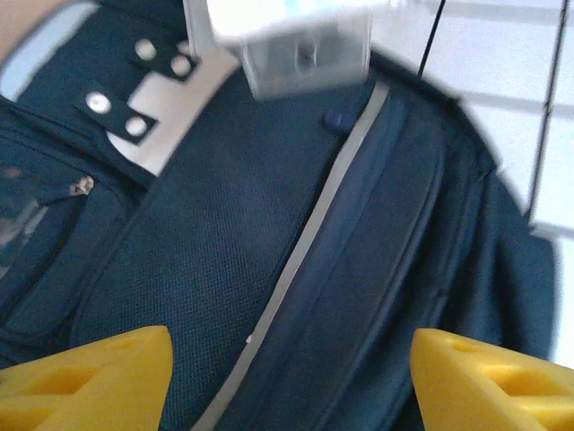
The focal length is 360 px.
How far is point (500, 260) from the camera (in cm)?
18.6
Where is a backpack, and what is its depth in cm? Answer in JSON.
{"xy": [309, 228], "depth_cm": 19.2}
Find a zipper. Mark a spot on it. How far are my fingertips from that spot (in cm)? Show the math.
Where the fingertips would meet: at (290, 346), depth ~ 9.4 cm
Zipper: at (82, 188), depth ~ 24.1 cm
Forward = object depth - fingertip depth = 24.1 - 9.4 = 14.7 cm
Right of the fingertips ~ -14.0 cm
Down from the fingertips ~ -5.4 cm
Distance = sqrt(forward**2 + right**2 + down**2) = sqrt(14.7**2 + (-14.0)**2 + (-5.4)**2) = 21.0 cm
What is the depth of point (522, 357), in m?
0.07
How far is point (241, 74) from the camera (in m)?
0.24
